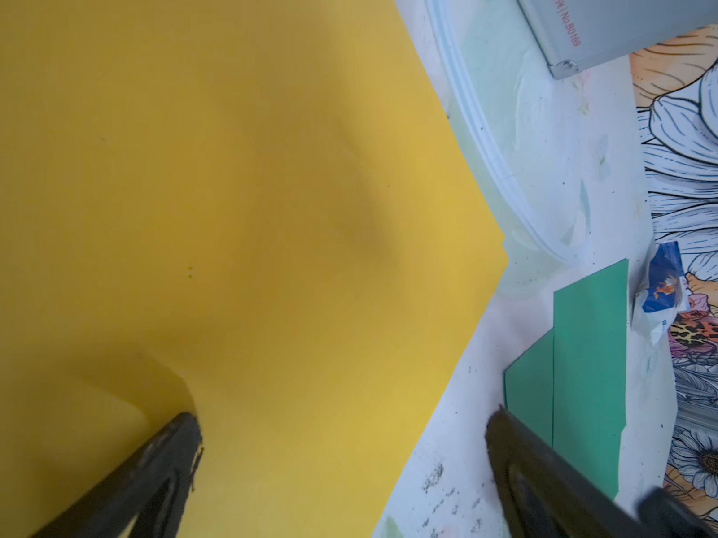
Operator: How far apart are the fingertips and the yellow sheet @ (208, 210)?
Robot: 3.1in
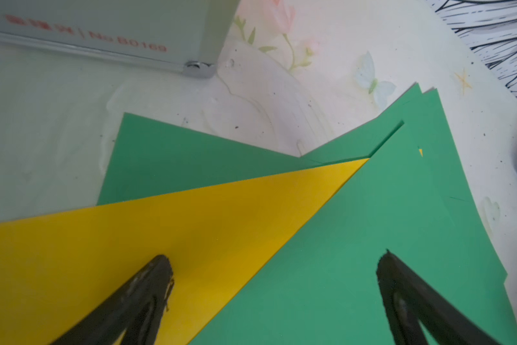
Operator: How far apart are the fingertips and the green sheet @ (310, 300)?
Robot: 1.9in
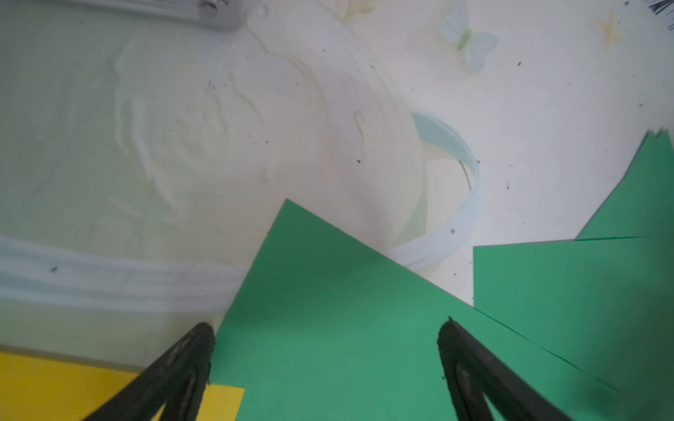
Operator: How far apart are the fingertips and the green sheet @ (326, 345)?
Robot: 0.8in
